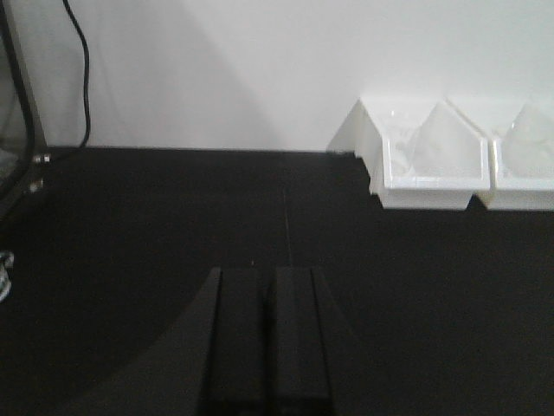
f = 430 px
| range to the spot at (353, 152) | 83.0 cm |
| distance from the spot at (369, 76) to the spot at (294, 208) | 29.0 cm |
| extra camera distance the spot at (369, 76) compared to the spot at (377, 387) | 69.6 cm |
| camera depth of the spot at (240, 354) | 8.3 cm |
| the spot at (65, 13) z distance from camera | 70.2 cm |
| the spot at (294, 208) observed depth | 66.0 cm |
